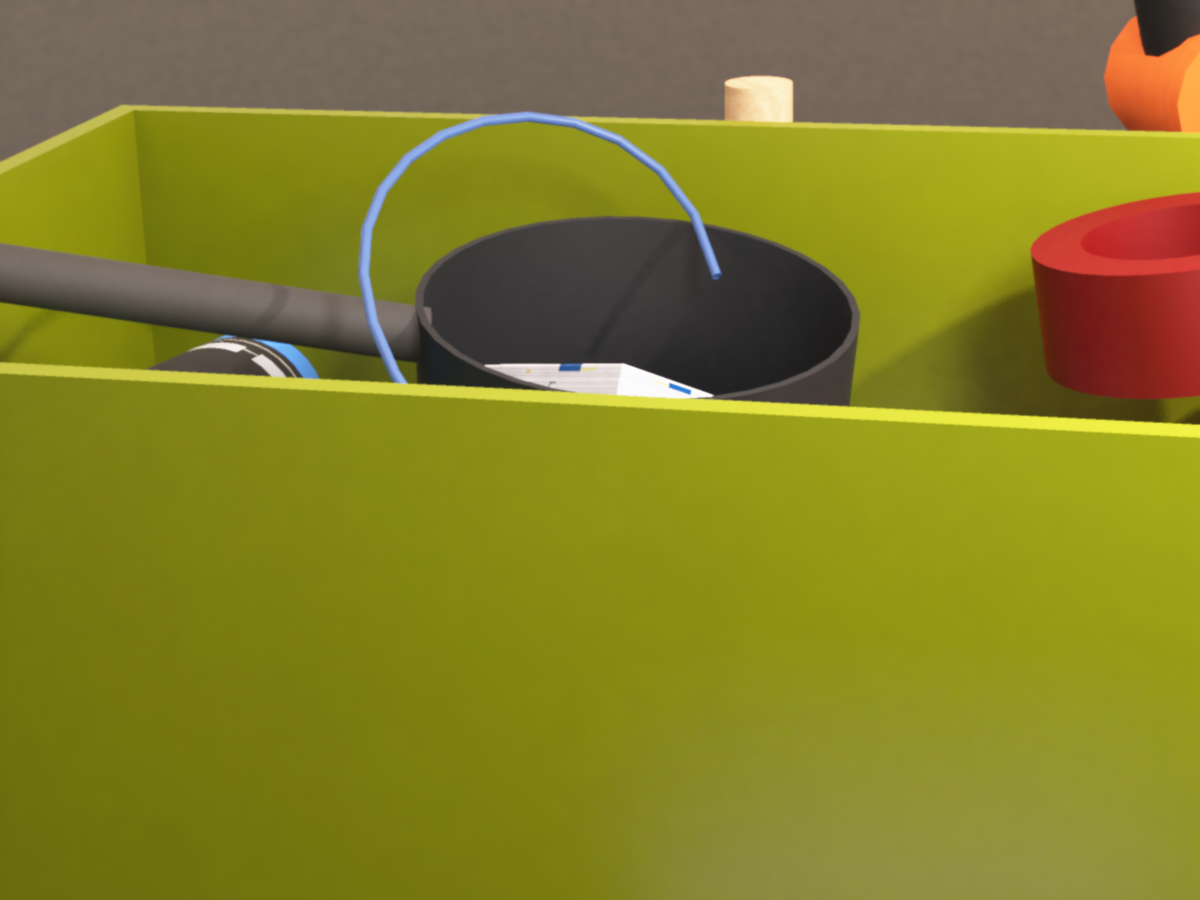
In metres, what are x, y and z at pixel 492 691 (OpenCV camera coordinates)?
(-0.032, 0.073, 0.763)

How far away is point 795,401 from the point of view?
91.6cm

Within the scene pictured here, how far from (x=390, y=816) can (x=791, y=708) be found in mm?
135

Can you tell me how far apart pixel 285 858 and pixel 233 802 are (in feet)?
0.080

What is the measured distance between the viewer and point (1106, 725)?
0.718 metres

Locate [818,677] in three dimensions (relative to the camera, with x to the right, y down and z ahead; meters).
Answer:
(0.064, 0.066, 0.735)

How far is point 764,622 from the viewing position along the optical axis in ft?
2.408

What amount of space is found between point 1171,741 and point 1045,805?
0.137 feet

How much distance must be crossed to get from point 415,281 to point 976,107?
1.163 m

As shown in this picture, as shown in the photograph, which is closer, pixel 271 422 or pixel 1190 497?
pixel 1190 497

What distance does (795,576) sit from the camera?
0.727 metres

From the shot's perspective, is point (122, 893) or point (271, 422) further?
point (122, 893)

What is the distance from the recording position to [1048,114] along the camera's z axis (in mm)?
2178

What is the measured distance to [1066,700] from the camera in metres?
0.719

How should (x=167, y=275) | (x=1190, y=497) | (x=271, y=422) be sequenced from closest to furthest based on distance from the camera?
(x=1190, y=497) < (x=271, y=422) < (x=167, y=275)

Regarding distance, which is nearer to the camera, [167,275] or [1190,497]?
[1190,497]

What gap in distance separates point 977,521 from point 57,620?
0.953 ft

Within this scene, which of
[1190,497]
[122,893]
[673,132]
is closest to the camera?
[1190,497]

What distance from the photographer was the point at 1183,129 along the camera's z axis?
1289mm

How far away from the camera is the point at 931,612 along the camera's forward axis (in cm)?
72.0

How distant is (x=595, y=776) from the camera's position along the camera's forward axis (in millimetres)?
764

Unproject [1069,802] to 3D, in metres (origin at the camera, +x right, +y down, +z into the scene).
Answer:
(0.135, 0.102, 0.729)

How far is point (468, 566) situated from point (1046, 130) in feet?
1.386
